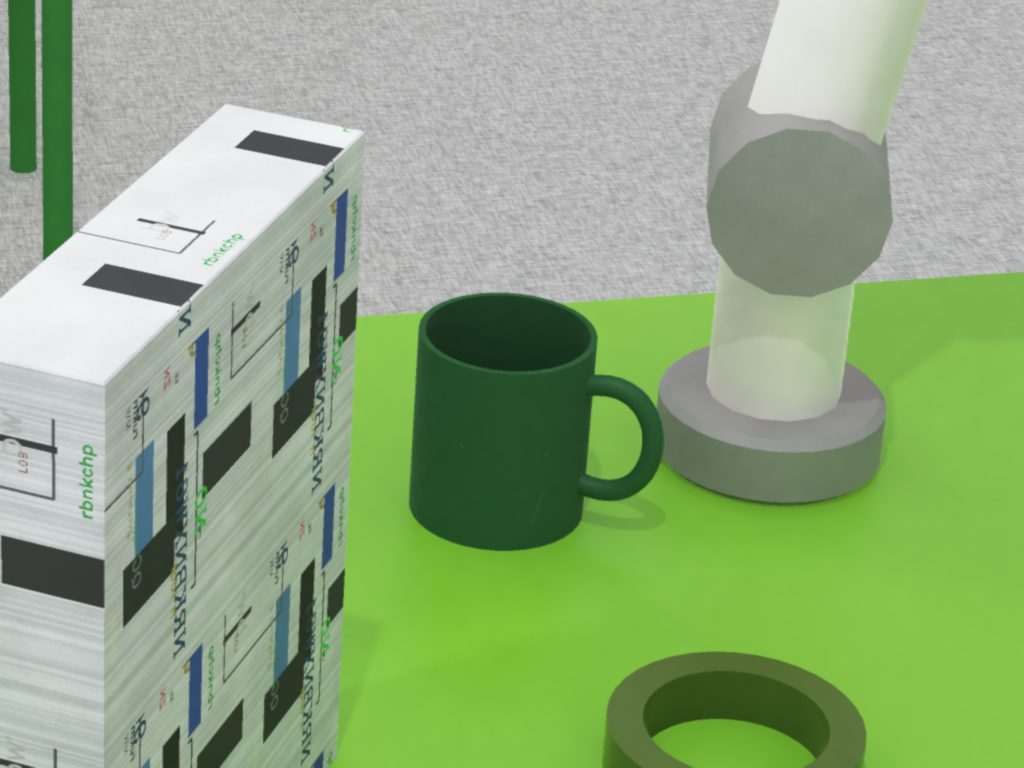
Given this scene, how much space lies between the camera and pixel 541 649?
1.340 m

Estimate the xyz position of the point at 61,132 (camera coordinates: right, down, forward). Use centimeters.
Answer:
(-41.5, -23.2, 286.0)

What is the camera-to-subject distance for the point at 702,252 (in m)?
3.219

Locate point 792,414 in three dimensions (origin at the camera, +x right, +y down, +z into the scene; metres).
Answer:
(0.132, 0.014, 1.462)

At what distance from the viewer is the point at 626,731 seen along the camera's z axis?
124.6cm

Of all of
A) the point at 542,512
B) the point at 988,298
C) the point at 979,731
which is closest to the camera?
the point at 979,731

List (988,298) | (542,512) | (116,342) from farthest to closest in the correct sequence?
(988,298), (542,512), (116,342)

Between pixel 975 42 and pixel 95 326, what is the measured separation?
2933 millimetres

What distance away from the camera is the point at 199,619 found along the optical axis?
1.070 metres

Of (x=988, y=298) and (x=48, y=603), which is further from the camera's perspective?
(x=988, y=298)

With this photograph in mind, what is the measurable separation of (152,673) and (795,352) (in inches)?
19.40

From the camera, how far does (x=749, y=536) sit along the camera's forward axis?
56.52 inches

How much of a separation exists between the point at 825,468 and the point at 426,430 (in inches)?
7.61

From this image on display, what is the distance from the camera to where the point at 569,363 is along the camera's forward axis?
1380 millimetres

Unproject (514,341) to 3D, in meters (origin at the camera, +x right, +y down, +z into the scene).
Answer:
(0.001, -0.020, 1.447)

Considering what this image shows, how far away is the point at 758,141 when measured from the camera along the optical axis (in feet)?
4.539

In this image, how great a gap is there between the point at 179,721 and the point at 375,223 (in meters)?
2.176

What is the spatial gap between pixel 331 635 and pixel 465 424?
19.1cm

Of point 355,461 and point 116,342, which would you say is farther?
point 355,461

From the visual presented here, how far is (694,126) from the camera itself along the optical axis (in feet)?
11.522

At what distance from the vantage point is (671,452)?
4.849 ft

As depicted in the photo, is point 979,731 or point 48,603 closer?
point 48,603

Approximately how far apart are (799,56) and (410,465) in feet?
0.888
